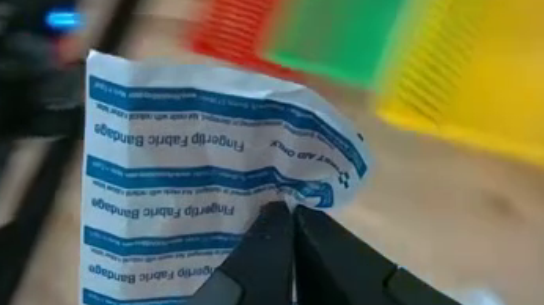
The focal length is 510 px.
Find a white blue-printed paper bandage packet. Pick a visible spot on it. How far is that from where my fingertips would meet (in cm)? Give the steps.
Where the fingertips would meet: at (304, 234), depth: about 10.9 cm
White blue-printed paper bandage packet: at (216, 140), depth: about 10.4 cm
Ahead = object depth - fingertip depth = 10.4 - 10.9 = -0.5 cm
Right of the fingertips: about -1.8 cm
Down from the fingertips: about -2.0 cm
Straight-line distance = sqrt(ahead^2 + right^2 + down^2) = sqrt((-0.5)^2 + (-1.8)^2 + (-2.0)^2) = 2.7 cm
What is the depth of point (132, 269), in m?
0.109
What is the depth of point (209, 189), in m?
0.107
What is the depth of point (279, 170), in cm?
10.7
